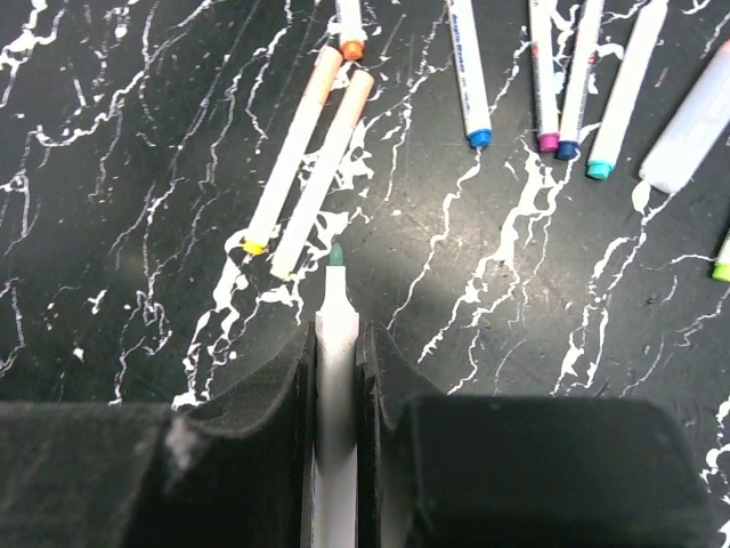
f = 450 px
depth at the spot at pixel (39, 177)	10.8 inches.
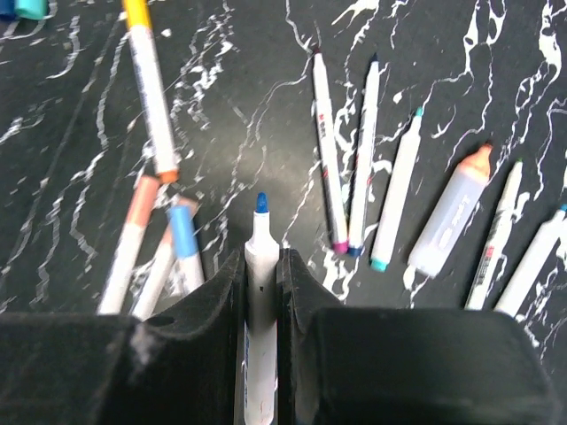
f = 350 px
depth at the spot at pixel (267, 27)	8.7 inches.
